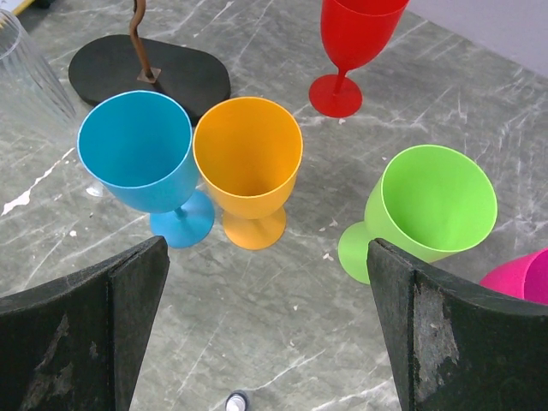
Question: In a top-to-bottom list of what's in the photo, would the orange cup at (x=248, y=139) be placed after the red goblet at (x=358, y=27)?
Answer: yes

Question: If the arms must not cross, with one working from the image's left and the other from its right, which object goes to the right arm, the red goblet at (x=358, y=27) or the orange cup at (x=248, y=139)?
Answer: the red goblet

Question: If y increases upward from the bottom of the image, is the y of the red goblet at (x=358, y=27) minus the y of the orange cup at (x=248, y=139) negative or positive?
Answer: positive

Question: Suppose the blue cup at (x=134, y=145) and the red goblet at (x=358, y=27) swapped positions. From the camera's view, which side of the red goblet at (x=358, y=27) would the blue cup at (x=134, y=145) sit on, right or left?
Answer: right

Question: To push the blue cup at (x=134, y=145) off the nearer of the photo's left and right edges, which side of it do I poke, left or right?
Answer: right

